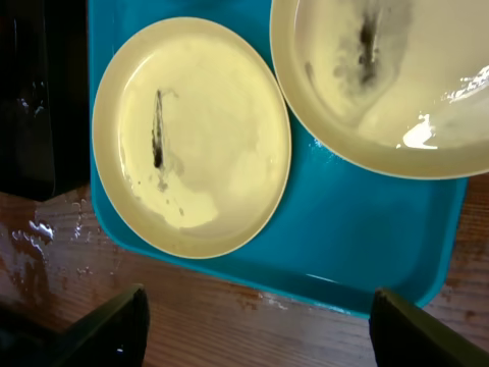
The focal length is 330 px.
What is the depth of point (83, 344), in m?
0.062
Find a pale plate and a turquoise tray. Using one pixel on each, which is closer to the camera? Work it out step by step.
Pale plate: at (196, 203), depth ≈ 28.2 cm
Turquoise tray: at (357, 236), depth ≈ 23.6 cm
Comparison: 23.6 < 28.2
Closer: turquoise tray
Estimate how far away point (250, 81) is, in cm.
24.7
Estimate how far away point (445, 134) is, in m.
0.197
